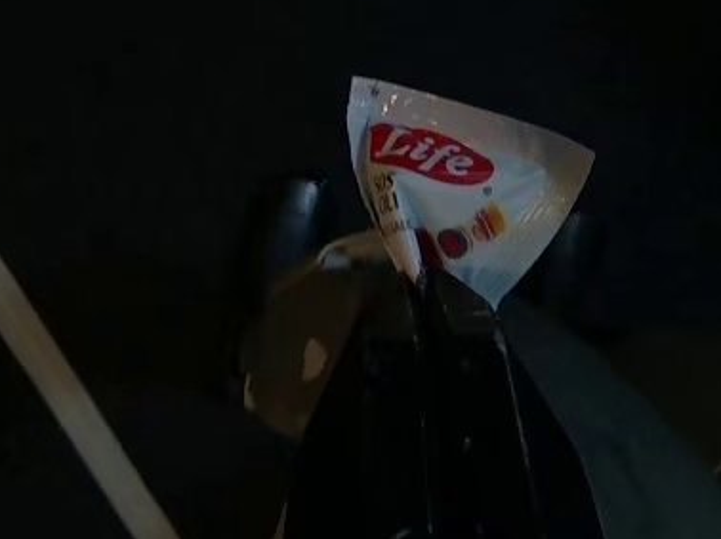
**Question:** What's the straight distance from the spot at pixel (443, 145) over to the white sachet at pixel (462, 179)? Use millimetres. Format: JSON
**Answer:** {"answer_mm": 7}

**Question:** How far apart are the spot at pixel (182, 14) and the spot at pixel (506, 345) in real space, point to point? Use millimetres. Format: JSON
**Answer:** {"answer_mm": 515}

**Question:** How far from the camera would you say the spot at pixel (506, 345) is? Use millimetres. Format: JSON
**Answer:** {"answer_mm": 85}

